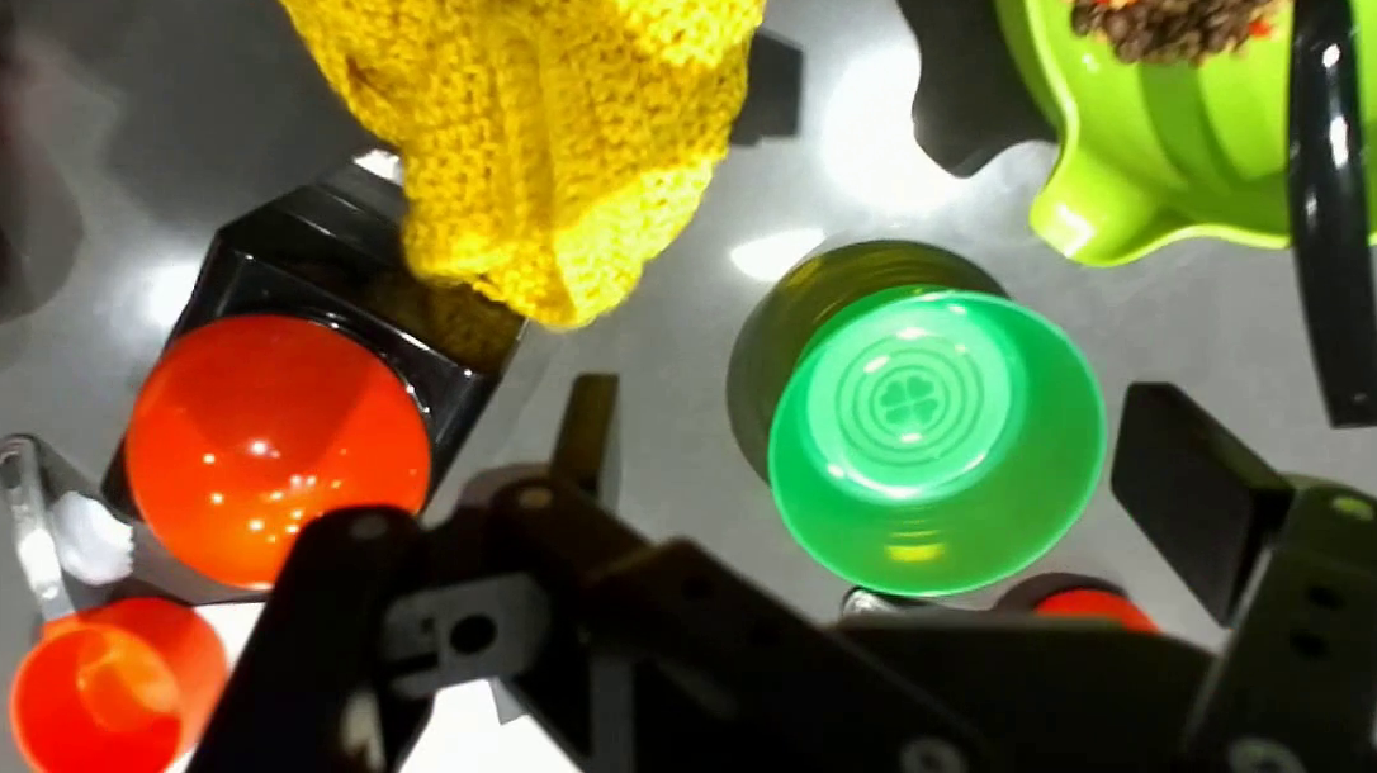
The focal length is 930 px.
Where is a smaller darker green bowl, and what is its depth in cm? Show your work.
Location: (931, 546)
Opposite edges: (928, 293), (945, 594)
Size in pixels = √((945 − 928)² + (594 − 293)²) = 301 px
Actual size ≈ 11.5 cm
Distance from the camera = focal length × actual size / size in pixels = 930 × 11.5 / 301 = 35.5 cm
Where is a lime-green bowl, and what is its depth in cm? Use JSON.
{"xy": [1215, 146], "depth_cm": 31.8}
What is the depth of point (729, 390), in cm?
37.3
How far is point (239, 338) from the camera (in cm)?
26.8
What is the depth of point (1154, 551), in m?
0.40
